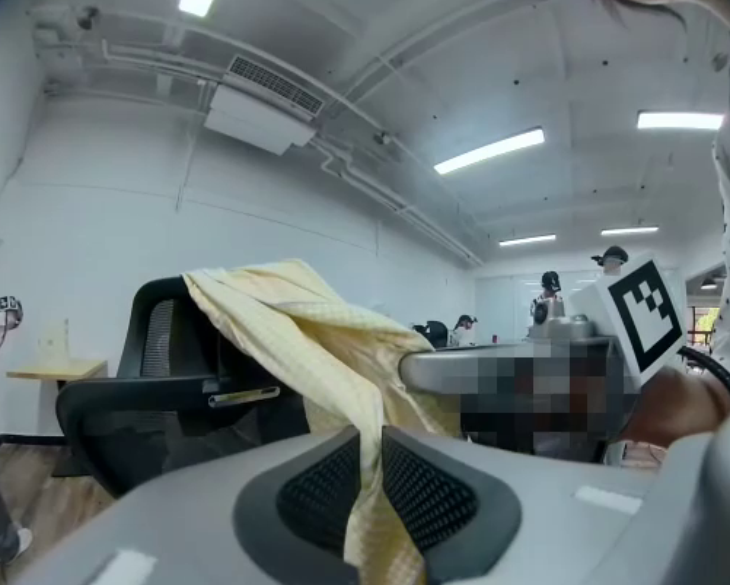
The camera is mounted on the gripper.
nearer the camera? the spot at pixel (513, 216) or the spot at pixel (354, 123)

the spot at pixel (354, 123)

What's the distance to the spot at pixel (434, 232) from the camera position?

4.06 metres

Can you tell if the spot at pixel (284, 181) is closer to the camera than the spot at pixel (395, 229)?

yep

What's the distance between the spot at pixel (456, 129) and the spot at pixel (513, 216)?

3.00 metres

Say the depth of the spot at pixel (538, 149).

2.61 metres

